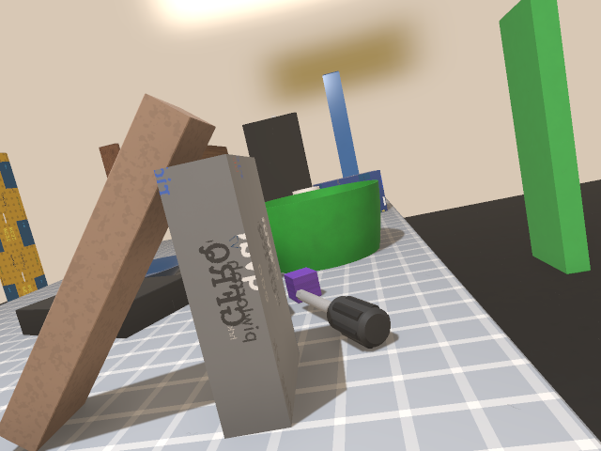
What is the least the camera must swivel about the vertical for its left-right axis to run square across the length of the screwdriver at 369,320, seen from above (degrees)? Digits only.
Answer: 24
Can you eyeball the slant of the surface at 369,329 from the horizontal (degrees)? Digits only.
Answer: 89
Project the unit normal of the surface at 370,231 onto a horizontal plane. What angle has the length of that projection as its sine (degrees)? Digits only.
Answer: 79
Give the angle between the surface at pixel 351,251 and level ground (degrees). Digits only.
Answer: 77
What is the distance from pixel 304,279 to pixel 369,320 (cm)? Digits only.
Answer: 13.8
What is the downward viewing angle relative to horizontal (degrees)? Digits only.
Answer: 8
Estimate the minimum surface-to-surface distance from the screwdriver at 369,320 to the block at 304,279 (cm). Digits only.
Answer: 1.6
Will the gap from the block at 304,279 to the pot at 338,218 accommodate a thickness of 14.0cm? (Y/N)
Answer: N
